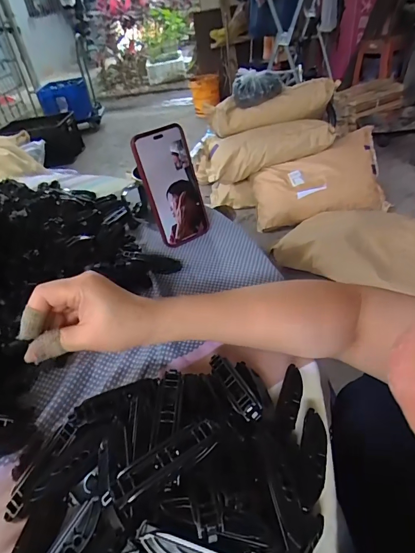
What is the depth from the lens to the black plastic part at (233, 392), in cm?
31.3
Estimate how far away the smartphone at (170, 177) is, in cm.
51.6
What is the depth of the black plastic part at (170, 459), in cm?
23.7
